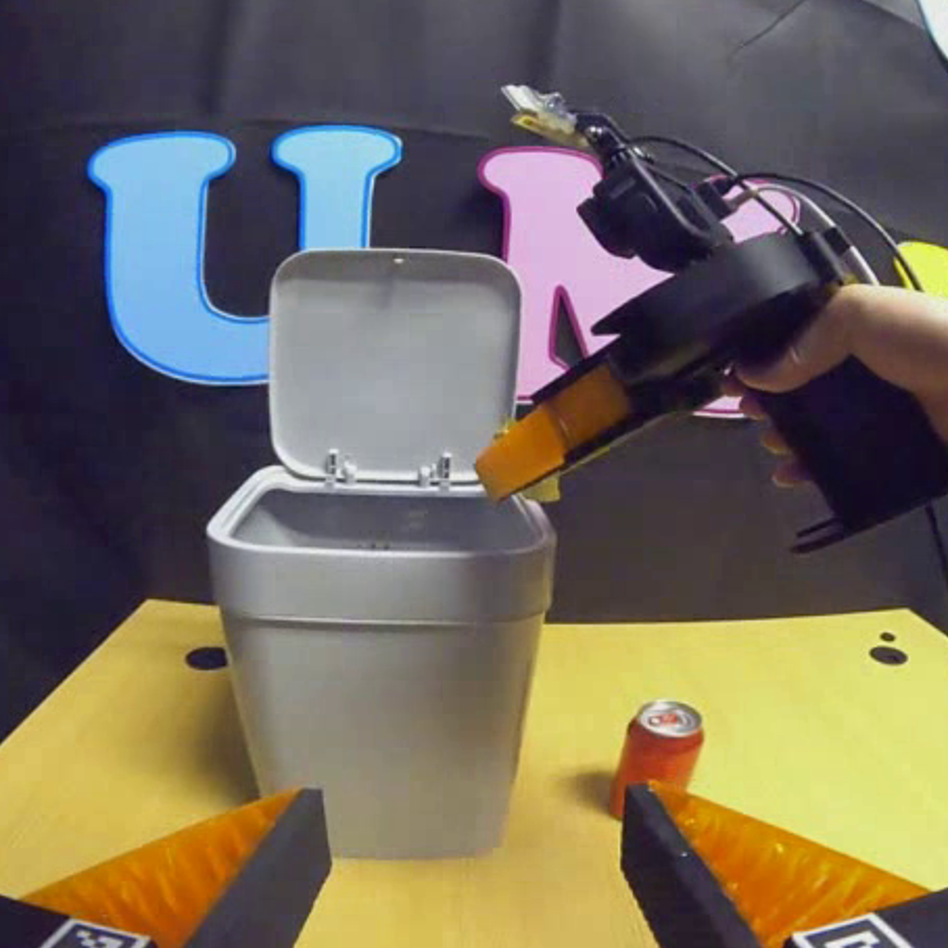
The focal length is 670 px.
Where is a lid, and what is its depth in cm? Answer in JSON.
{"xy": [397, 320], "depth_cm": 47.9}
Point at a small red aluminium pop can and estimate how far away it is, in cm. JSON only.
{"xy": [667, 738], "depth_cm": 44.3}
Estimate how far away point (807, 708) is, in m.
0.619
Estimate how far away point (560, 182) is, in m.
0.602
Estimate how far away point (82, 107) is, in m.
0.505
